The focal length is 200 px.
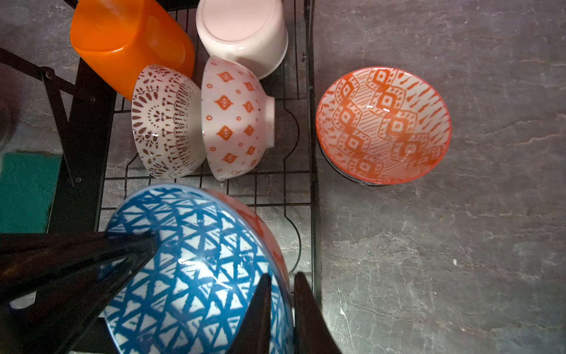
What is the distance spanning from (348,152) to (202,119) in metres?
0.157

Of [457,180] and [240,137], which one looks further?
[457,180]

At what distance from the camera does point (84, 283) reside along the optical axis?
0.113m

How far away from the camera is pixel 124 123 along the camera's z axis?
0.934 ft

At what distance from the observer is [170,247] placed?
14.3 centimetres

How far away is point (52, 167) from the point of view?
0.304 m

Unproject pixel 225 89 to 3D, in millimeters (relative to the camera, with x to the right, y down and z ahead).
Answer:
(-44, -63, 161)

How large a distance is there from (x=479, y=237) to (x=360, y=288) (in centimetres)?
14.6

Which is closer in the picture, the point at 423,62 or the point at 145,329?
the point at 145,329

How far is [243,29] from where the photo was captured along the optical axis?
215mm

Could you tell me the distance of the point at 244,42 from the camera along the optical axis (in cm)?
21.2

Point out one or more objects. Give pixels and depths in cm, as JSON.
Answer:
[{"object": "blue lattice bowl", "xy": [189, 269], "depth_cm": 14.7}, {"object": "orange bowl", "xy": [128, 43], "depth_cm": 20.0}, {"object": "white bowl", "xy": [242, 27], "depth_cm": 21.5}, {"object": "orange-patterned bowl", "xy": [382, 122], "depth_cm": 22.9}]

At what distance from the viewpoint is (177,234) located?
143 millimetres

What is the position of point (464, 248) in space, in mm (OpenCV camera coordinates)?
(211, 82, 227)

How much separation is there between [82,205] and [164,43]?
206 mm

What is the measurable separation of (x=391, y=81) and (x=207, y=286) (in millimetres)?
243

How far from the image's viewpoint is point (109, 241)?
0.112 metres
